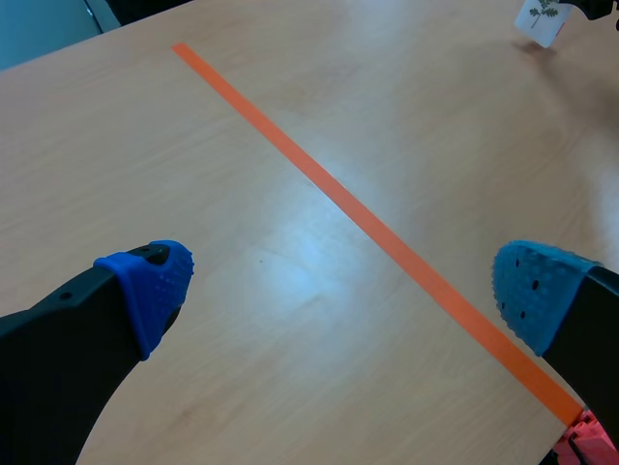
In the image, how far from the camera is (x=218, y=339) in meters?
0.29

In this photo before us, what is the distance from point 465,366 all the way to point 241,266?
7.57 inches

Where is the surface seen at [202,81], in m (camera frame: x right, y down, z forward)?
(-0.130, -0.187, 0.448)

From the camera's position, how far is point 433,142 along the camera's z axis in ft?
1.28

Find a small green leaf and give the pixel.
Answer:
(546, 11)

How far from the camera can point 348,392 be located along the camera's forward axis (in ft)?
0.89

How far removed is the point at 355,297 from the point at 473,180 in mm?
168

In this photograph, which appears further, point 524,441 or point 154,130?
point 154,130

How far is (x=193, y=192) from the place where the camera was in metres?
0.36

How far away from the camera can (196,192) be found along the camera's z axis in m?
0.36

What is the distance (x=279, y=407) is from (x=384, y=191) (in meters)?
0.21

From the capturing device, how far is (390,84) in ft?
1.43

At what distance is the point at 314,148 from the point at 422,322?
0.20 meters

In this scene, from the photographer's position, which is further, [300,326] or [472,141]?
[472,141]

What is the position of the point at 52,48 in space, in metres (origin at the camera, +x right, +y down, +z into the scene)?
(-0.621, -0.457, 0.899)

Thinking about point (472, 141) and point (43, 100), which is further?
point (43, 100)

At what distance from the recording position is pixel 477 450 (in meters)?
0.25

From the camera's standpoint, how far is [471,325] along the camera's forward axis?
29.4 centimetres
